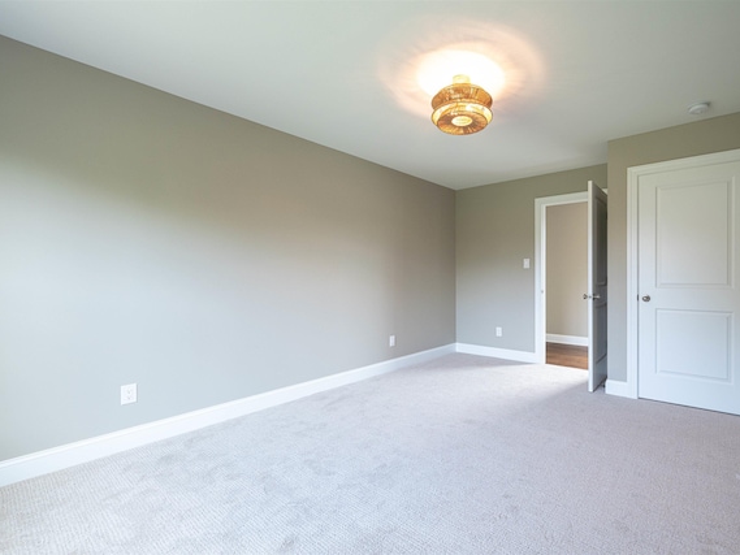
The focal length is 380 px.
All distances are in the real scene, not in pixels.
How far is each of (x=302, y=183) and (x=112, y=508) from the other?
8.49 feet

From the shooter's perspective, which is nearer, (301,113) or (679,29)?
(679,29)

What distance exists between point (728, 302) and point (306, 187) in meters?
3.56

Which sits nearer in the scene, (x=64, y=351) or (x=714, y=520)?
(x=714, y=520)

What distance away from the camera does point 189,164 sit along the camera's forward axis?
269 centimetres

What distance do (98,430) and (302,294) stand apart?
1698 millimetres

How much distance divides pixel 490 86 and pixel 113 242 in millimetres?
2563

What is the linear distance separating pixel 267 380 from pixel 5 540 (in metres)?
1.69

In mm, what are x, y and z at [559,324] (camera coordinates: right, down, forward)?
(3152, 776, 6152)

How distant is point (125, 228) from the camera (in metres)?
2.41

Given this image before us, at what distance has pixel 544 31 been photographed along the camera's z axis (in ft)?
6.12

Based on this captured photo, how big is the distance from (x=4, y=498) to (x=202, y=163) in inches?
85.8

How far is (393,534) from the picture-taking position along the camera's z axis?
5.25ft

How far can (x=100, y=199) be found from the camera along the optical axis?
232 centimetres

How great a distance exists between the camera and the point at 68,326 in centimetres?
221

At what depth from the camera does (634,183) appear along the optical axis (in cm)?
322

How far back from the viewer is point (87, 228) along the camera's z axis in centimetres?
227

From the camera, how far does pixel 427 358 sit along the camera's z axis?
4791 millimetres

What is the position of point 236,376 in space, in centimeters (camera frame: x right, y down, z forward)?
(-104, 77, 294)

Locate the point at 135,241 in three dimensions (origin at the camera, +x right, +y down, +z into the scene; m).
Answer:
(-1.50, -0.23, 2.45)

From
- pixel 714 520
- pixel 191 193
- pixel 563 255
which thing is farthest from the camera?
pixel 563 255

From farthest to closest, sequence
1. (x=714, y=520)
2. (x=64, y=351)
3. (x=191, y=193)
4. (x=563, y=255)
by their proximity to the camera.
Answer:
(x=563, y=255), (x=191, y=193), (x=64, y=351), (x=714, y=520)

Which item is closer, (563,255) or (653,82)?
(653,82)
